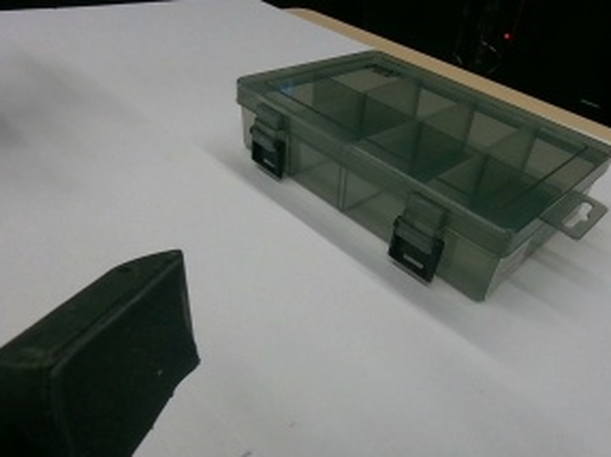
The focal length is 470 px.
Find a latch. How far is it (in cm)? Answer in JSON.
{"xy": [415, 244], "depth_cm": 22.4}
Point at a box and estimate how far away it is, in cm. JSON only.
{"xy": [462, 176], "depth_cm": 25.3}
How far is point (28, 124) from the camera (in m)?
0.305
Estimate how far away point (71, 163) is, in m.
0.277
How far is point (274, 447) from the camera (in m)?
0.161
